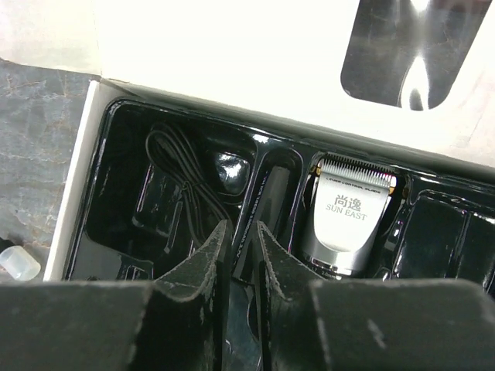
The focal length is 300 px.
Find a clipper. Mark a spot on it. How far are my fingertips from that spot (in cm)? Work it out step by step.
Where the fingertips would meet: at (242, 228), depth ~ 14.9 cm
Clipper: at (351, 192), depth ~ 16.8 cm
Forward = object depth - fingertip depth = 16.8 - 14.9 = 1.9 cm
Right of the fingertips ~ 6.0 cm
Down from the fingertips ~ -1.7 cm
Straight-line distance = sqrt(forward**2 + right**2 + down**2) = sqrt(1.9**2 + 6.0**2 + (-1.7)**2) = 6.5 cm
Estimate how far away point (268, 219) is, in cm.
17.0
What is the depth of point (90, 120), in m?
0.192
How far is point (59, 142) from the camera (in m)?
0.276
